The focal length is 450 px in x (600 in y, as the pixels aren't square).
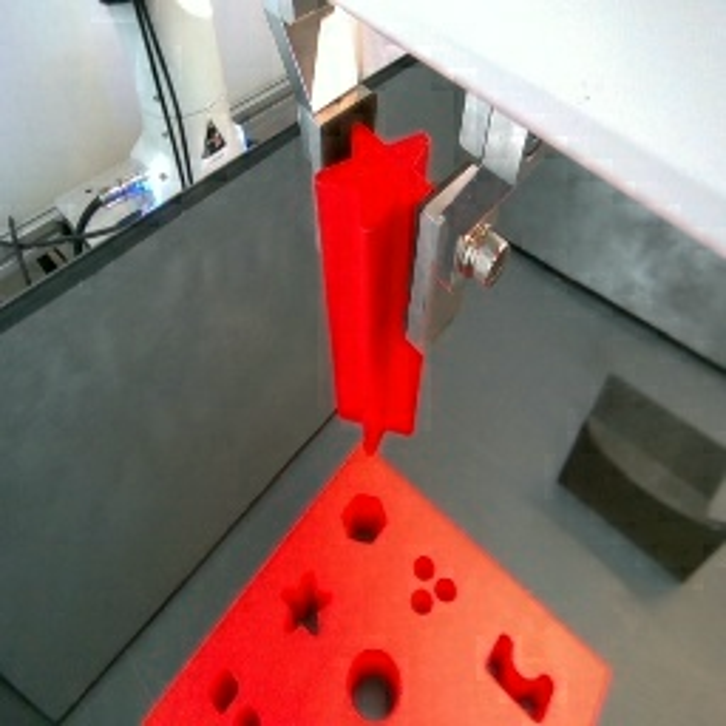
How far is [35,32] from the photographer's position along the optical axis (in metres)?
0.697

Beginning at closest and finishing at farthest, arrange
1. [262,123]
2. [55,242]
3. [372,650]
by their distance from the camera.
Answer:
1. [372,650]
2. [55,242]
3. [262,123]

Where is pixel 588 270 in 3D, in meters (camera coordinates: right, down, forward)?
(0.306, -0.094, 0.576)

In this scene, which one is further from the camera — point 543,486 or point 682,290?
point 682,290

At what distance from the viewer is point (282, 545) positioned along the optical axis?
36.0 cm

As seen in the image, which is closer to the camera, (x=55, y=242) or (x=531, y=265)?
(x=531, y=265)

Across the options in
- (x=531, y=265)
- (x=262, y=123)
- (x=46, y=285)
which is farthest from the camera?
(x=262, y=123)

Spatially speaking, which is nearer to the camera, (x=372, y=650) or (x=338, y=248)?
(x=338, y=248)

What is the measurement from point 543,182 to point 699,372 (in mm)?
261

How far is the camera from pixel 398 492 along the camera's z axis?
38.4cm

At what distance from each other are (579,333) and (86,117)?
2.792 ft

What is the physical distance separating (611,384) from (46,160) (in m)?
0.909

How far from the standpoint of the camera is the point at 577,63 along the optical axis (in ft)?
0.220

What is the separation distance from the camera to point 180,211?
41.3 centimetres

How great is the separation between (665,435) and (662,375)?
0.314 feet

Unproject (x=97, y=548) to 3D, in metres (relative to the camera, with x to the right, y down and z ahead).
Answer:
(-0.208, 0.111, 0.357)

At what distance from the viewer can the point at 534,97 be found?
0.238ft

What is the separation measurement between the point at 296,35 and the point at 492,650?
1.053ft

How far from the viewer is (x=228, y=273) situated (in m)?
0.429

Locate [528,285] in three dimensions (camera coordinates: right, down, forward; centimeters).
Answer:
(23.4, -8.2, 59.5)

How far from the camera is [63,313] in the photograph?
1.159 ft

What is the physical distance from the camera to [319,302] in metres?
0.480

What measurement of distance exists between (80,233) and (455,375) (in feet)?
1.734
